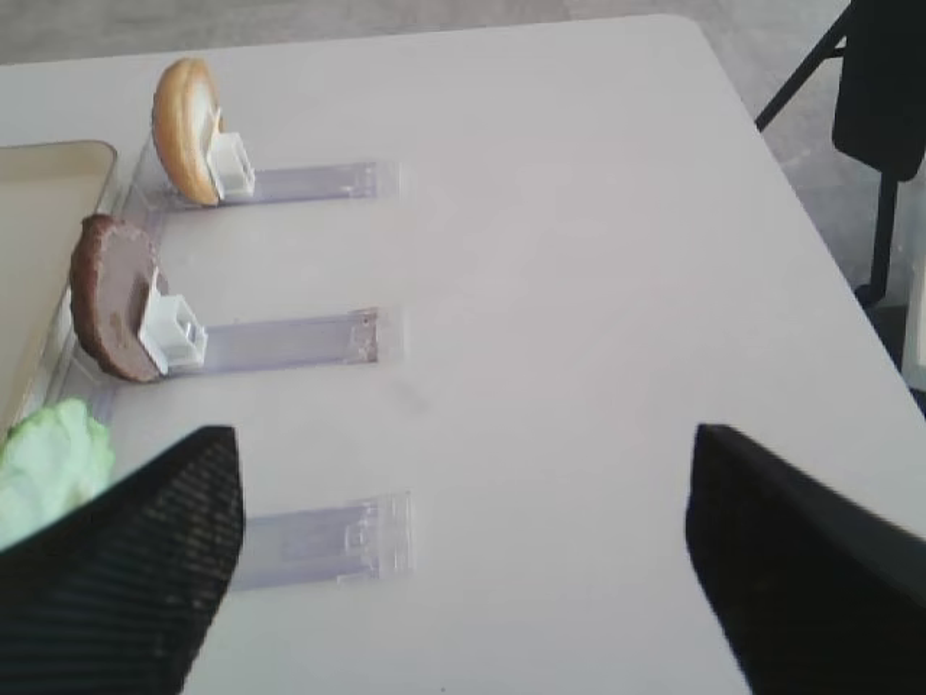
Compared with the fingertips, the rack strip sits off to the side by 6.6 cm left.
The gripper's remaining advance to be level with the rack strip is 17.4 cm.
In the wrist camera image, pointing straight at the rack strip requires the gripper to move down.
